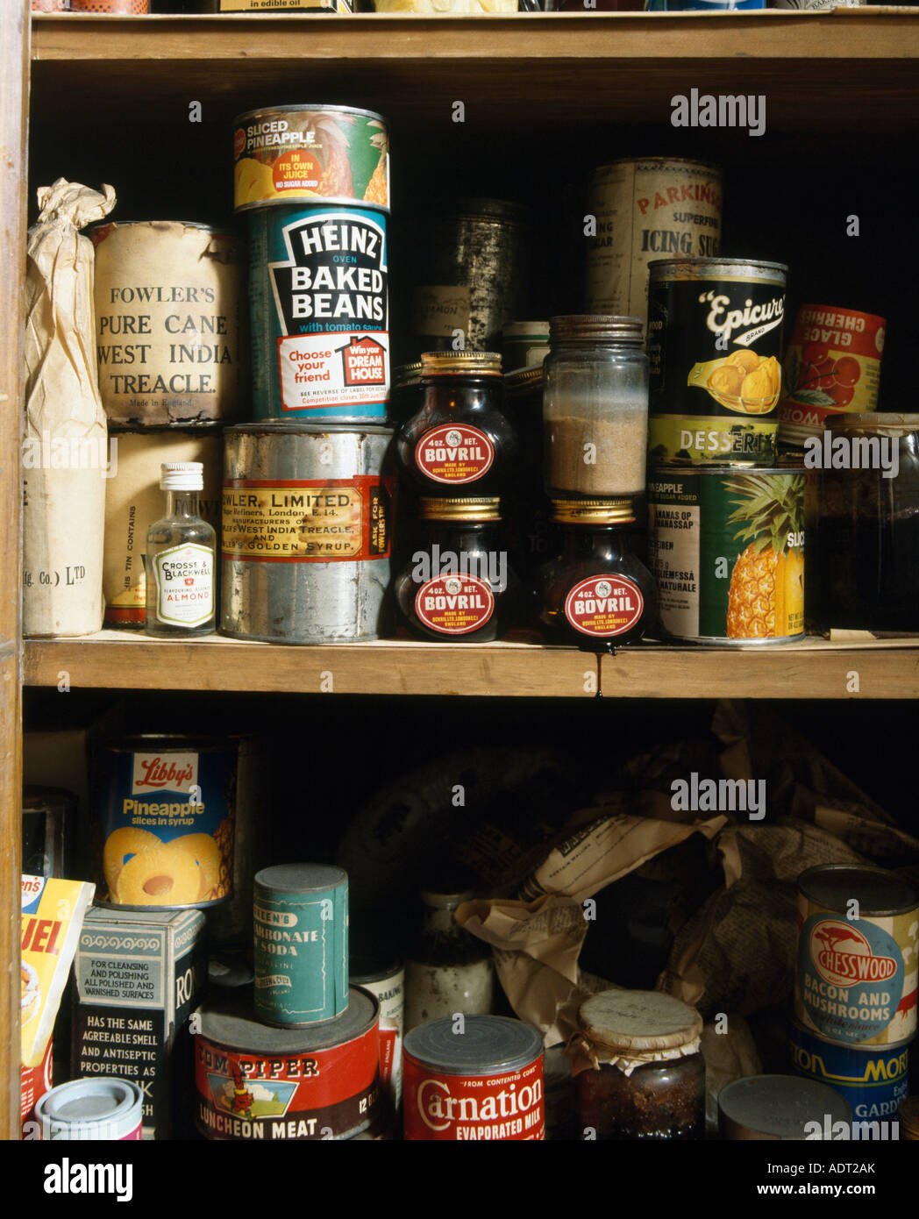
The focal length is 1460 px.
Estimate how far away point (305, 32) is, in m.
0.743
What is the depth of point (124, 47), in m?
0.748
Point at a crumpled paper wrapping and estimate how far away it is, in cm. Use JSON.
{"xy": [62, 416], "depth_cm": 76.2}
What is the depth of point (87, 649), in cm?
75.6
